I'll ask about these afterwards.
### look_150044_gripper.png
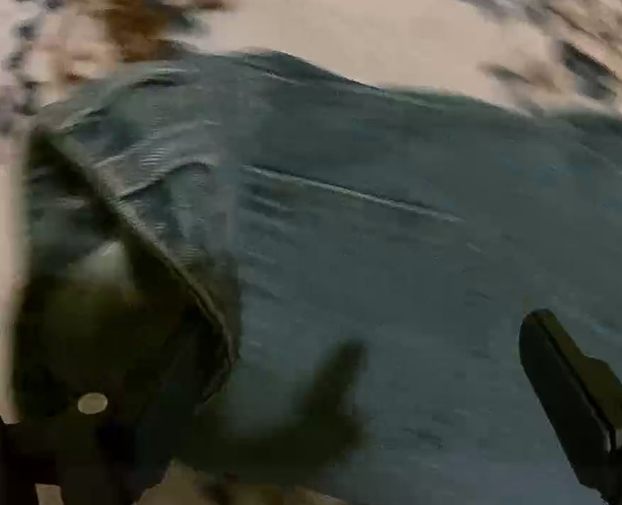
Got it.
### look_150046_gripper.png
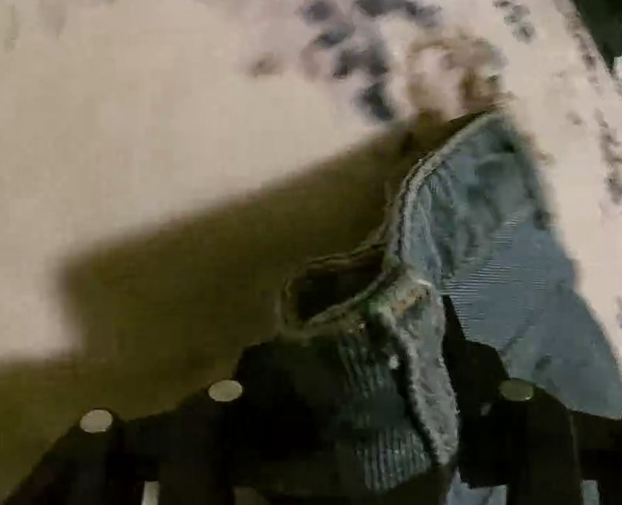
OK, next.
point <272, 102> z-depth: 15 cm
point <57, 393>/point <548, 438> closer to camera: point <548, 438>
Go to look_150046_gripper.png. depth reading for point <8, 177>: 9 cm
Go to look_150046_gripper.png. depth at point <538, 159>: 27 cm
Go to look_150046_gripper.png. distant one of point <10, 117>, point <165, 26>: point <165, 26>
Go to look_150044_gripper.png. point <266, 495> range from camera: 22 cm
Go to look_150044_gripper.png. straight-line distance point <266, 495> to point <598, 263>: 23 cm
